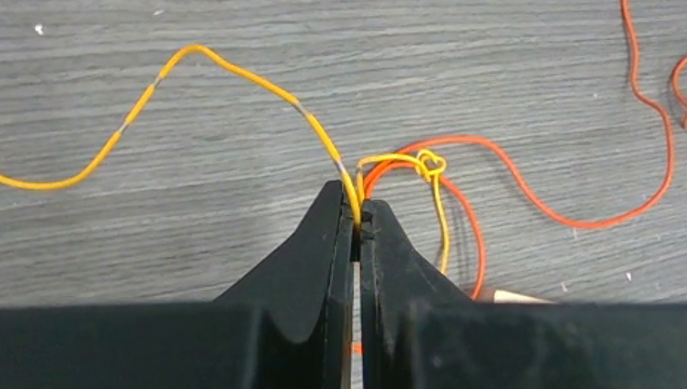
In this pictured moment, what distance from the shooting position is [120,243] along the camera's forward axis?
19.9 centimetres

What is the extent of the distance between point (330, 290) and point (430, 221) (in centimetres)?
15.2

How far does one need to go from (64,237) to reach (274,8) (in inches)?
4.06

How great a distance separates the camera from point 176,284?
20.3cm

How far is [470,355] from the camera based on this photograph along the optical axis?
0.110 feet

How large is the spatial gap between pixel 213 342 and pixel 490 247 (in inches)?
8.65

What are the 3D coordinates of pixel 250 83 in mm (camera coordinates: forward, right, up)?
(220, -32, 38)

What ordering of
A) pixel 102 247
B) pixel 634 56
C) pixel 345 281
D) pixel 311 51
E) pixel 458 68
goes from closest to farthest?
pixel 345 281 < pixel 102 247 < pixel 311 51 < pixel 458 68 < pixel 634 56

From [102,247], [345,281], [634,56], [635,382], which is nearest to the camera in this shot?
[635,382]

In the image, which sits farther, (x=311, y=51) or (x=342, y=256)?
(x=311, y=51)

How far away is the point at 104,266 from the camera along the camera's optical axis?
197 mm

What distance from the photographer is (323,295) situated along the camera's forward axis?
0.087 m

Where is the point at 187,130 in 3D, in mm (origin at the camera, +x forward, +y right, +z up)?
(210, -51, 21)

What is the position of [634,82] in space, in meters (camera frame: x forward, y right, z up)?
(0.283, 0.133, 0.051)

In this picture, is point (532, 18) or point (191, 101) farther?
point (532, 18)

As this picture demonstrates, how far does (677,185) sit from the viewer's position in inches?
11.16

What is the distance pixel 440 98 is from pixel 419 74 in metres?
0.012

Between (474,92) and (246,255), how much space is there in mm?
111

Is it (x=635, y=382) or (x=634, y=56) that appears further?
(x=634, y=56)

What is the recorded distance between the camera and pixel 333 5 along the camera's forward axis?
9.24 inches

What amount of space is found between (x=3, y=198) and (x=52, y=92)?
0.114 ft

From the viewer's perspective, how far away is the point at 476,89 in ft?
0.826

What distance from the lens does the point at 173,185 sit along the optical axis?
206mm
